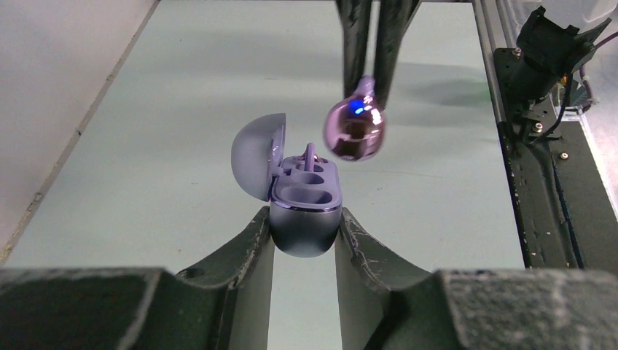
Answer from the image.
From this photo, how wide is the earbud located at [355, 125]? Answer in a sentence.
I'd put it at 1.8 cm.

